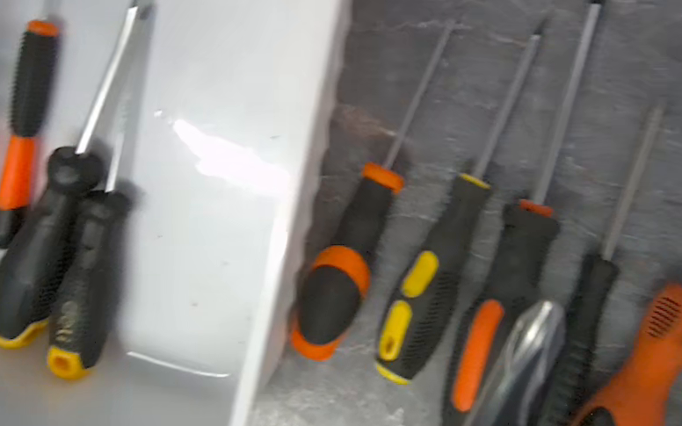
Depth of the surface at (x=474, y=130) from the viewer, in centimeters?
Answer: 25.6 cm
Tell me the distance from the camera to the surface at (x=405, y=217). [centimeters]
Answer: 26.3 cm
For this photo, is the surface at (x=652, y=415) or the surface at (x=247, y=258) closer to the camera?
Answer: the surface at (x=652, y=415)
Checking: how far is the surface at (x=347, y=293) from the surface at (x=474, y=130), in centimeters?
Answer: 8.5 cm
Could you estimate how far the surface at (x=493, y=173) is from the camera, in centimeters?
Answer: 25.5 cm
